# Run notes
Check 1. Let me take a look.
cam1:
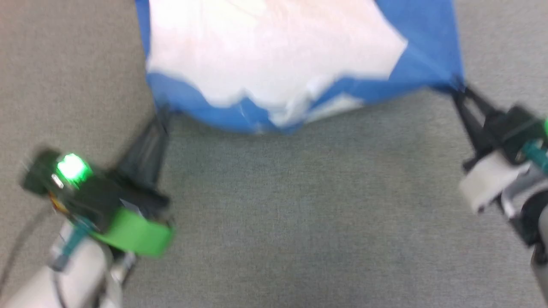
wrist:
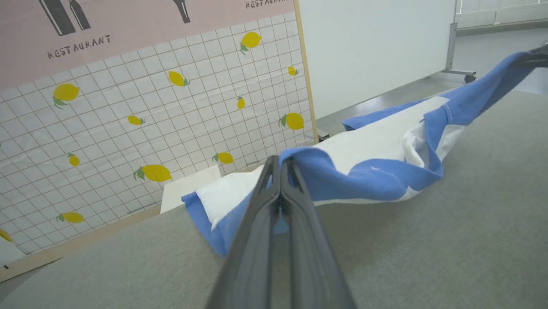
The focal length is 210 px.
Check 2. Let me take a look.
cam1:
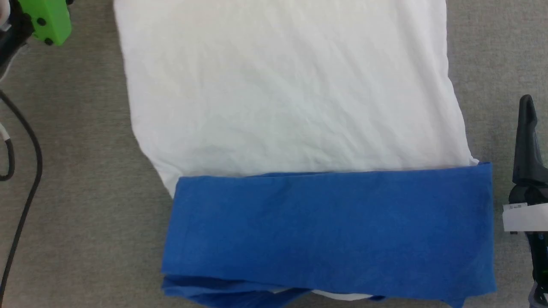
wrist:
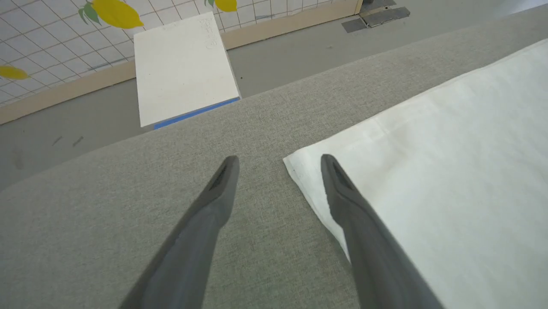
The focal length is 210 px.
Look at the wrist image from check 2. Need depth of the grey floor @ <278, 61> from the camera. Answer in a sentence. The distance from the camera to the grey floor @ <278, 61> comes out to 677 mm.
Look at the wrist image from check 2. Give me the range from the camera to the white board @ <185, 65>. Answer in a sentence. The camera is separated from the white board @ <185, 65> by 502 mm.
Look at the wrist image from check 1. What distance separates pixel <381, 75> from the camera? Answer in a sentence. Pixel <381, 75> is at a depth of 1228 mm.
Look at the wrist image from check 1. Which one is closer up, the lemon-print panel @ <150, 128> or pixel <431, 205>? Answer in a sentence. Weighing the lemon-print panel @ <150, 128> against pixel <431, 205> for camera distance, the nearer is pixel <431, 205>.
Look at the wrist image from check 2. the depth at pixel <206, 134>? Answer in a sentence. The depth of pixel <206, 134> is 195 mm.
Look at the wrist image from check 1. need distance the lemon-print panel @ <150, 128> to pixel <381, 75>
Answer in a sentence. The distance separating the lemon-print panel @ <150, 128> and pixel <381, 75> is roughly 1232 mm.
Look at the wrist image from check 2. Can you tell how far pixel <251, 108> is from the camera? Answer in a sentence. The camera is separated from pixel <251, 108> by 204 mm.
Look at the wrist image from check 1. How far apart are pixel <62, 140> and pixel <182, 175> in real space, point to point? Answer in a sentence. The vector from pixel <62, 140> to pixel <182, 175> has a length of 395 mm.
